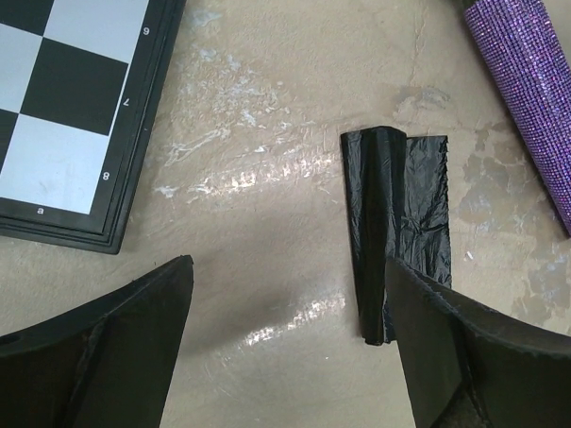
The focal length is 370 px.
Operator: How far is the purple glittery microphone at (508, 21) from the end of the gripper fingers?
a: 200 mm
b: 427 mm
Robot: a: 200 mm
